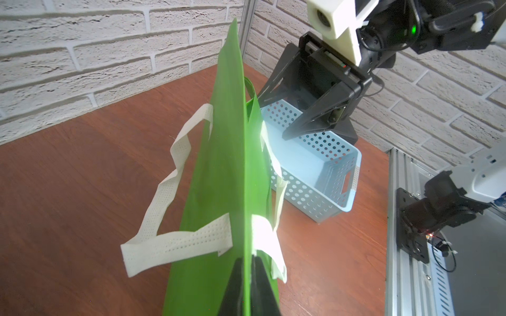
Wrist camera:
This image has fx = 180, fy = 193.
Is the bag @ (209, 226) leftward or rightward of the gripper?
Left
After a 10 mm push forward along its pointing axis, is the end effector still shy of the bag @ (209, 226)?
Yes
